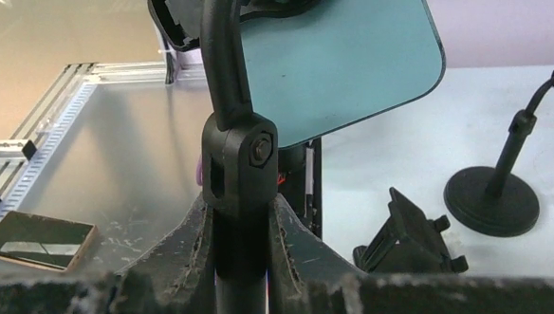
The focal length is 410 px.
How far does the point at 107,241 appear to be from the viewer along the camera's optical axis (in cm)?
56.4

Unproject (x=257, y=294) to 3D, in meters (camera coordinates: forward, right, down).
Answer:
(0.120, -0.006, 0.040)

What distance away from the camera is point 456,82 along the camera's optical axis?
77.3 centimetres

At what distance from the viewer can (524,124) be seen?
469mm

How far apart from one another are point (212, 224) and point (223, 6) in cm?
5.7

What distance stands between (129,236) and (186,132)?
9.03 inches

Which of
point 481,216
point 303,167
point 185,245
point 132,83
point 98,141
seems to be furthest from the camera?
point 132,83

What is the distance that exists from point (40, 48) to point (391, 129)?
99.3 centimetres

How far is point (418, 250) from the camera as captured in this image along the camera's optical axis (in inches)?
16.21

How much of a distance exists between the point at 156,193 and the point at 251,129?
54.9 centimetres

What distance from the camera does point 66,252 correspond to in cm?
53.6

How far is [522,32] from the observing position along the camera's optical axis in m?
0.790

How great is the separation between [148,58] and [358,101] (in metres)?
0.919

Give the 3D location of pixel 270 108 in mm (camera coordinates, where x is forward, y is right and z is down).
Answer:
(152, -3, -18)

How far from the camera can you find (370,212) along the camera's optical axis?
0.575 meters

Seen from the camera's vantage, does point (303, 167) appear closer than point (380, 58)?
No

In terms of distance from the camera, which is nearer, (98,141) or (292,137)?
(292,137)

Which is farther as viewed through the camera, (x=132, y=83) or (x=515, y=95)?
(x=132, y=83)

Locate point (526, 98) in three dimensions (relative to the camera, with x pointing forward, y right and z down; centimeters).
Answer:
(72.5, 42.5, -10.1)

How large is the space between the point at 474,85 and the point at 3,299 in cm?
83.2

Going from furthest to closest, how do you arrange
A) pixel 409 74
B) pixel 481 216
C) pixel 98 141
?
pixel 98 141 > pixel 481 216 > pixel 409 74

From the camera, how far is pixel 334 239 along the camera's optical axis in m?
0.550

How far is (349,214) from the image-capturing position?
575mm
